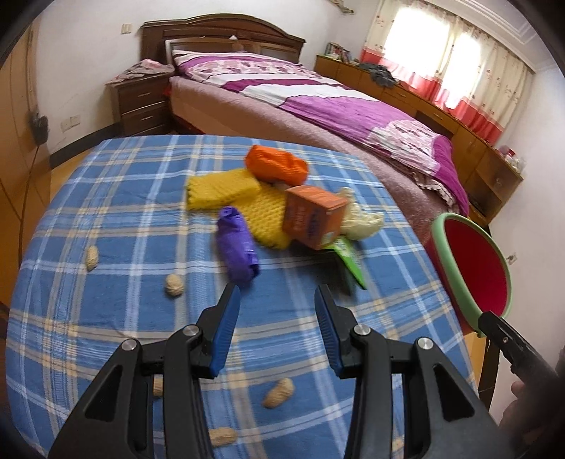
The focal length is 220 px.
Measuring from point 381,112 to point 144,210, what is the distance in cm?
153.3

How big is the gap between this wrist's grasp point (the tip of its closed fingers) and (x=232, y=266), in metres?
0.066

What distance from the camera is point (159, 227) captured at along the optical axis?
211mm

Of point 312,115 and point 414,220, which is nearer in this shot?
point 414,220

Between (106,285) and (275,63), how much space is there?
2.320 metres

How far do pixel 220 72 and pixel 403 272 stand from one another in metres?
1.611

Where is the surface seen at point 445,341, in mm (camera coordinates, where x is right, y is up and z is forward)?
(203, -133, 184)

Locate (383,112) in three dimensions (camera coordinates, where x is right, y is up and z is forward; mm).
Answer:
(742, 874, 1255)

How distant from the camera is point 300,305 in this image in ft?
0.625

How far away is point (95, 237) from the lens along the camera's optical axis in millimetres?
178

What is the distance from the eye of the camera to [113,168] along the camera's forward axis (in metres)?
0.256

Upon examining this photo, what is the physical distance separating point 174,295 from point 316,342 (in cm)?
13.0

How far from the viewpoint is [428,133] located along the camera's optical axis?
119.8 centimetres

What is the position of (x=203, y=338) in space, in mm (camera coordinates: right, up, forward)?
(-30, -41, 73)

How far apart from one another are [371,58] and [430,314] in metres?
3.586

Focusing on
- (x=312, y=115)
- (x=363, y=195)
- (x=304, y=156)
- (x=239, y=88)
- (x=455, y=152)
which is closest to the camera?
(x=363, y=195)

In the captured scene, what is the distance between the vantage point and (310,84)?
137.0 cm

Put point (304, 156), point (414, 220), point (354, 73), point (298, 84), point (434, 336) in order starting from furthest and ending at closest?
point (354, 73), point (298, 84), point (414, 220), point (304, 156), point (434, 336)

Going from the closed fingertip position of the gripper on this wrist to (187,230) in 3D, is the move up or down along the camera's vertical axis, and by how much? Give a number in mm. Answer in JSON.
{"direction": "up", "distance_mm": 39}

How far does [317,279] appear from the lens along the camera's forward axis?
0.699 ft

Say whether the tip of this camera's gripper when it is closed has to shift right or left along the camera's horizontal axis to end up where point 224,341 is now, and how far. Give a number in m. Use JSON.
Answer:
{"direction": "left", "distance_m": 0.023}

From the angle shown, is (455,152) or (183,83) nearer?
(183,83)

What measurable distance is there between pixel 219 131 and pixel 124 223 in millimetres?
1058

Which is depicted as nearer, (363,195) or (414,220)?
(363,195)

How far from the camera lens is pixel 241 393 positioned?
0.129m

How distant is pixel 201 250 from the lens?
8.08 inches

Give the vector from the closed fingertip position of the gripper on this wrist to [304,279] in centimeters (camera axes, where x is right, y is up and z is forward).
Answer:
(2.4, -1.0, 7.9)
